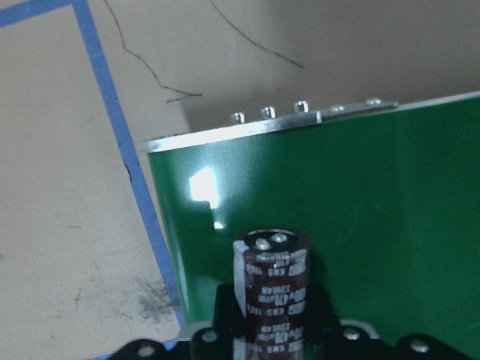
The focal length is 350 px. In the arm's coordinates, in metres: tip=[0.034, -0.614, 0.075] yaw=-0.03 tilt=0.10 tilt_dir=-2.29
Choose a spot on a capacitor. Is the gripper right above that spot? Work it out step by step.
Capacitor: pixel (271, 256)
Where the gripper would land: (268, 305)
Gap right in the picture ≈ 0.000 m
Gap up in the picture ≈ 0.035 m
Picture right, in the arm's axes = (cos(yaw), sin(yaw)) = (cos(-0.03), sin(-0.03)) = (1.000, -0.030)
Picture up, in the arm's axes = (-sin(yaw), cos(yaw)) = (0.030, 1.000)
Move = gap right × picture right + gap up × picture up = 0.000 × (1.000, -0.030) + 0.035 × (0.030, 1.000) = (0.001, 0.035) m
Target = tip + move = (0.034, -0.614) + (0.001, 0.035) = (0.035, -0.579) m
Distance to move = √(0.001² + 0.035²) = 0.035 m
Lined up (within 0.02 m)? 0.035 ≥ 0.02, so no
